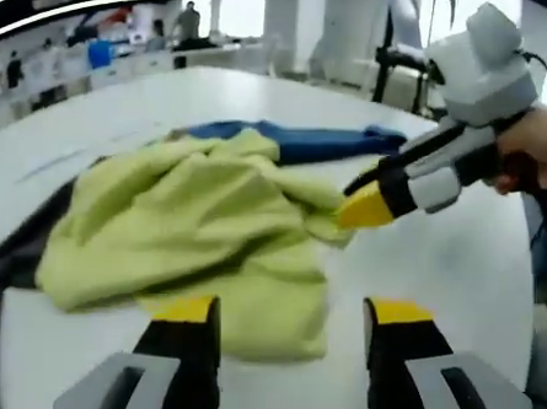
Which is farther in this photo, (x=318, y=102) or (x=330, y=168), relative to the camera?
(x=318, y=102)

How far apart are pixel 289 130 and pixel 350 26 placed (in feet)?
15.653

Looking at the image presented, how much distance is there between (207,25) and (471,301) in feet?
20.935

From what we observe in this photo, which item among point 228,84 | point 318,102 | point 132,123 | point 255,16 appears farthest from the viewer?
point 255,16

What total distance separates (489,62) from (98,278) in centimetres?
29.8

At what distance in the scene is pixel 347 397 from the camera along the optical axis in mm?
106

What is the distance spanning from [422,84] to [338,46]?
11.249 ft

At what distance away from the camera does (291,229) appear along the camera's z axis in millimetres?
187

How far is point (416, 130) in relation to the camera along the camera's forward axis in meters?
0.444

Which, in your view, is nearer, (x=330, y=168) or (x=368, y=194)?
(x=368, y=194)

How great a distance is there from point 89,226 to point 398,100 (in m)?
2.093

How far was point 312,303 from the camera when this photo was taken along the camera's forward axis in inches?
6.15

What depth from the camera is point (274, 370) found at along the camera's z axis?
121 millimetres

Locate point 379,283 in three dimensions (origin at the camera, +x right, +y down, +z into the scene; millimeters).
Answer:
(74, 57, 170)

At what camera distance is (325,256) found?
7.51 inches

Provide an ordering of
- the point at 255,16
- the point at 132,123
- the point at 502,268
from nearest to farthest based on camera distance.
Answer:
the point at 502,268 < the point at 132,123 < the point at 255,16

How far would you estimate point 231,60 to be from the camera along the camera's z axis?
101.94 inches

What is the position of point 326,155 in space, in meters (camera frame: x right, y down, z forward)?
(0.066, -0.062, 0.321)

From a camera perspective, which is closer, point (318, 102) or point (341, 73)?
point (318, 102)

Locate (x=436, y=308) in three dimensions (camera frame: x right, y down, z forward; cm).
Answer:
(11.2, 7.5, 14.6)

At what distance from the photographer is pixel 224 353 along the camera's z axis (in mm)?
128

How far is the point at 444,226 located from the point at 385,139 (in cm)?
18.4

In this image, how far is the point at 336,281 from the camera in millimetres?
172
